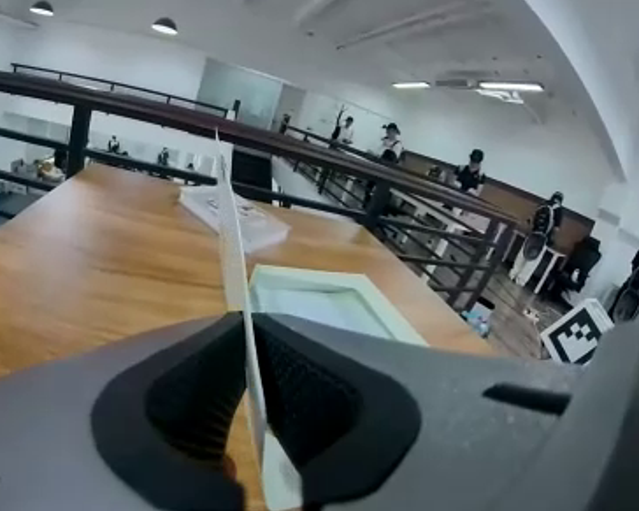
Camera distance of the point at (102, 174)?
About 55.5 centimeters.

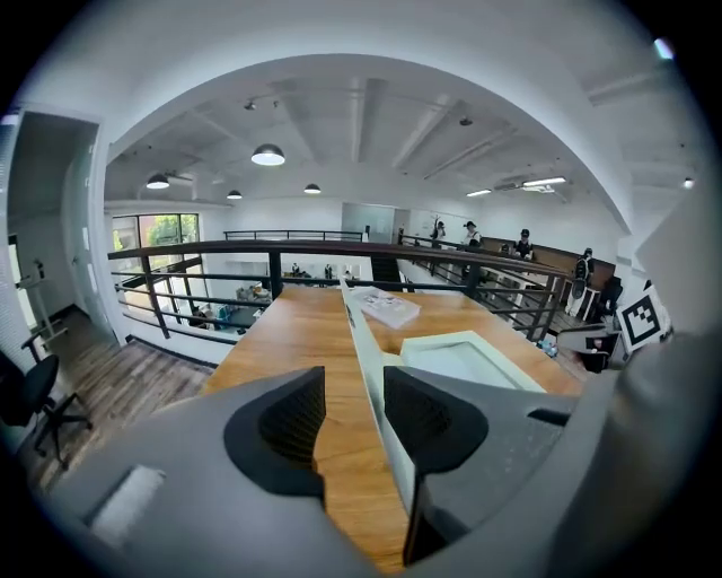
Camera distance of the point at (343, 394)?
About 29.6 centimeters.

